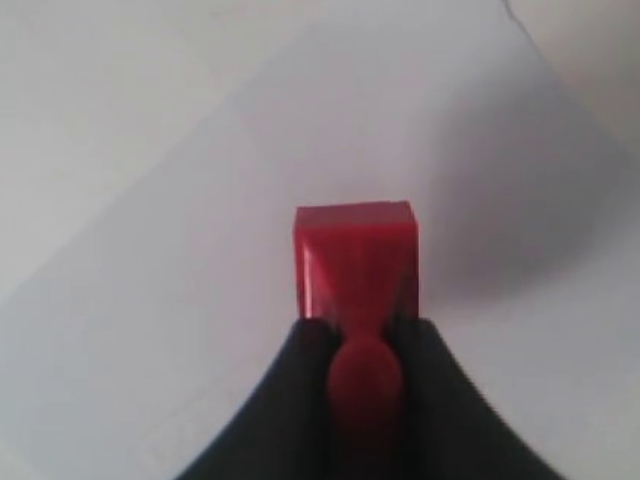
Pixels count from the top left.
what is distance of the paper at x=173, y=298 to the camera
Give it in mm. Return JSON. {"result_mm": 159}
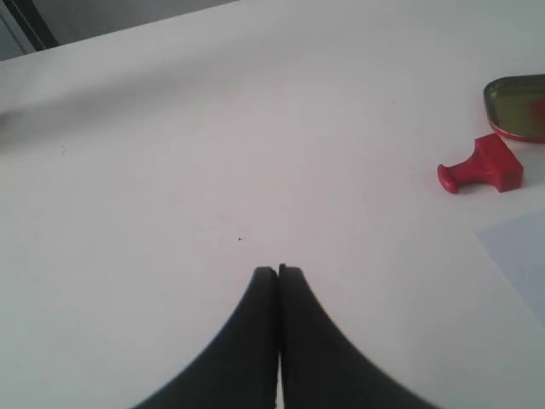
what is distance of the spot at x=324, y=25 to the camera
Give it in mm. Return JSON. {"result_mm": 574}
